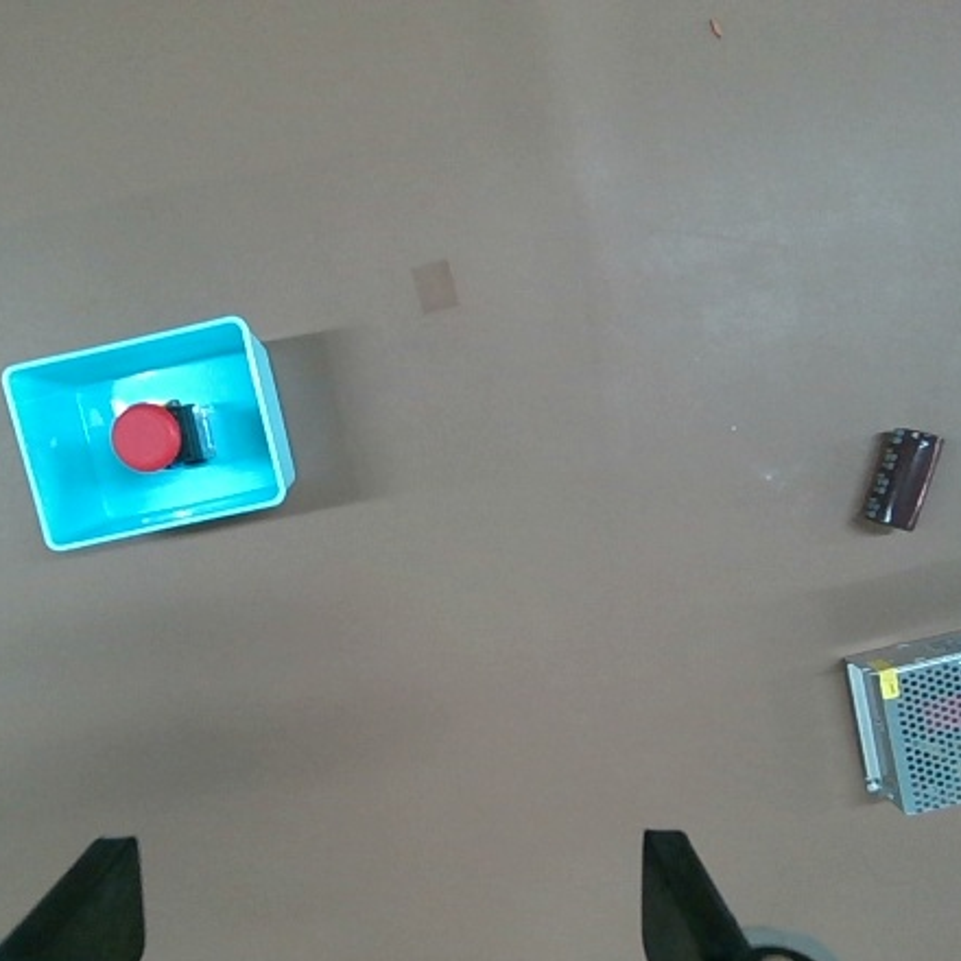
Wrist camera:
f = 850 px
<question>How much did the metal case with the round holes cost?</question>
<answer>Can't tell from the photo.</answer>
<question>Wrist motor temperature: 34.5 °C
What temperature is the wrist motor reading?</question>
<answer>The wrist motor is reading 34.5 °C.</answer>
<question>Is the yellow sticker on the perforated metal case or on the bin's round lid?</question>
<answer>The yellow sticker is on the metal case, and the bin has no lid, as it is open at the top.</answer>
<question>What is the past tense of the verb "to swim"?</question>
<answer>Swam.</answer>
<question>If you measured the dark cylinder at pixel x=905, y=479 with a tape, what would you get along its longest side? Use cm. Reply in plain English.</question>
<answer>The maximum extent of the dark cylinder at pixel x=905, y=479 is roughly 6.1 centimetres.</answer>
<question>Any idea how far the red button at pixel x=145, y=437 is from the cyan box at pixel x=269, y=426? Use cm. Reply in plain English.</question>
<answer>The red button at pixel x=145, y=437 and the cyan box at pixel x=269, y=426 sit about 6.9 centimetres from each other.</answer>
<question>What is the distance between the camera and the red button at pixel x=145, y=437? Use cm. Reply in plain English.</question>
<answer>The distance from the camera to the red button at pixel x=145, y=437 comes out to 47.1 centimetres.</answer>
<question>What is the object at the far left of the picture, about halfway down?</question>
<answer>A light blue plastic bin.</answer>
